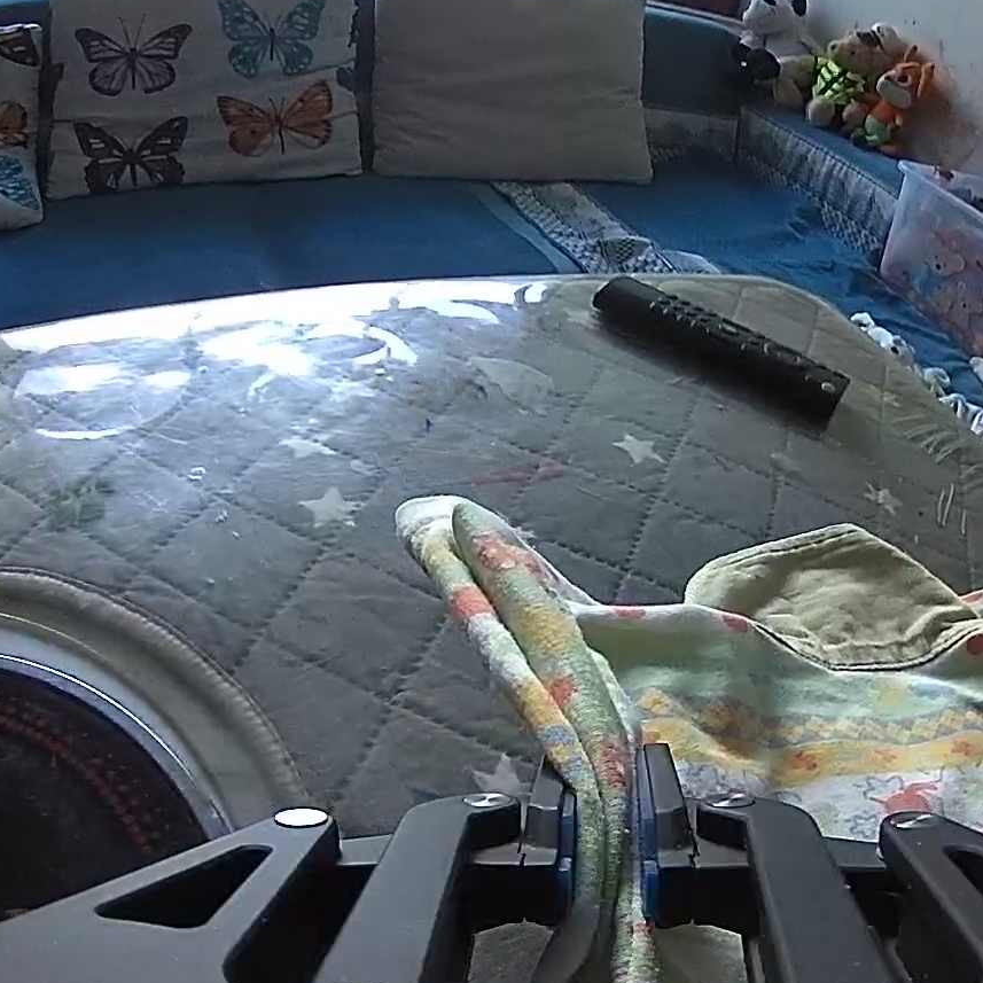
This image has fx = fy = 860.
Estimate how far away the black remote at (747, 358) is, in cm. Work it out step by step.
Real size ≈ 16.3 cm
Edge pixels: (601, 288), (837, 402)
Size in the image = sqrt((837 - 601)^2 + (402 - 288)^2) = 262 px
Distance = focal length * real size / size in the image = 860 * 16.3 / 262 = 53.5 cm
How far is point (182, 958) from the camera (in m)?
0.062
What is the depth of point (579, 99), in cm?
160.9
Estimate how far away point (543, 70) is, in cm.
154.8
